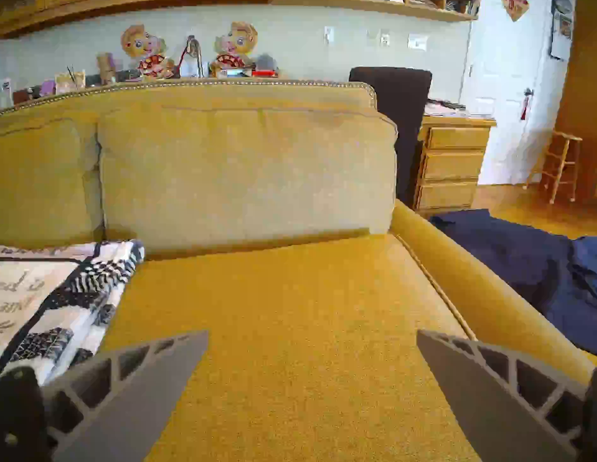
viewer distance to pixel (x=288, y=413)	26cm
pixel (x=47, y=114) vs pixel (x=164, y=283) farther	Pixel (x=47, y=114)
pixel (x=148, y=183) depth	59cm
